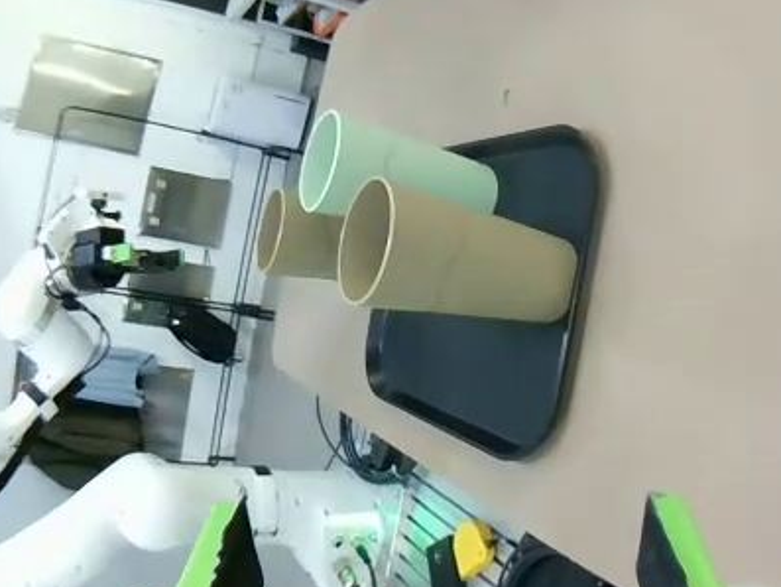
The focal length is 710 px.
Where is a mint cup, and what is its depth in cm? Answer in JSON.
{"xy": [349, 150], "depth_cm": 53.8}
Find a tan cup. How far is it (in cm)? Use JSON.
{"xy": [416, 253], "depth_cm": 43.2}
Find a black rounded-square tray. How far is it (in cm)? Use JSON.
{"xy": [477, 377], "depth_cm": 61.2}
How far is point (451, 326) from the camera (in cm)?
66.1
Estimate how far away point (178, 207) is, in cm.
401.2
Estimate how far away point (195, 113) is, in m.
3.951
